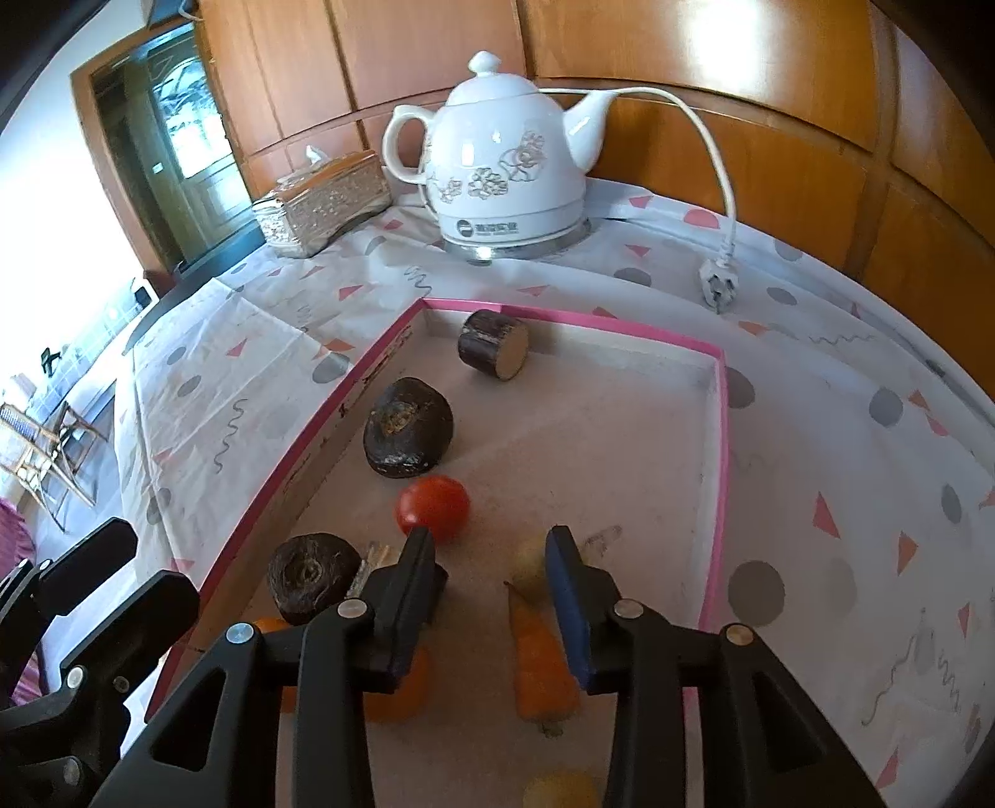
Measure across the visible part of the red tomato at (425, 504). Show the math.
True size ≈ 2.9 cm
Edges: (400, 496), (467, 519)
Apparent size = sqrt((467 - 400)^2 + (519 - 496)^2) = 71 px
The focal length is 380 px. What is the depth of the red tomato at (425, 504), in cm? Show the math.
Distance = focal length * true size / apparent size = 380 * 2.9 / 71 = 15.5 cm
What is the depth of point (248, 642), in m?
0.060
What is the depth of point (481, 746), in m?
0.106
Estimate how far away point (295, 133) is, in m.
0.608
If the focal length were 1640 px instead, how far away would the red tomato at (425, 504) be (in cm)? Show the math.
Distance = focal length * true size / apparent size = 1640 * 2.9 / 71 = 67.0 cm
